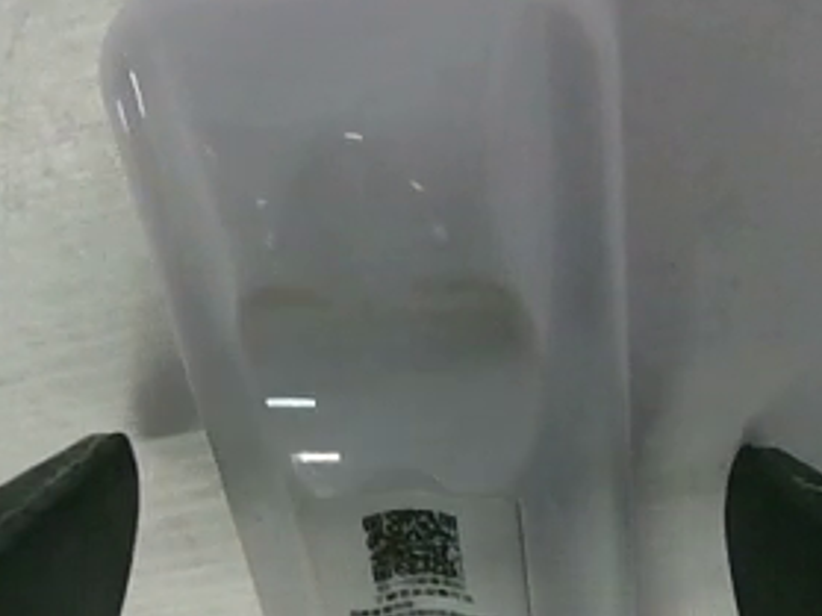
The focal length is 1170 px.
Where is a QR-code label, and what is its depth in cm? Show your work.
Location: (408, 540)
Opposite edges: (366, 549), (461, 549)
Apparent size = 461 - 366 = 95 px
Physical size ≈ 1.1 cm
Depth = focal length · physical size / apparent size = 1170 · 1.1 / 95 = 13.5 cm
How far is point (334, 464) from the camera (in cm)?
12.5
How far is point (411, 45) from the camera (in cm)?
10.1
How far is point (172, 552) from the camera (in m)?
0.168
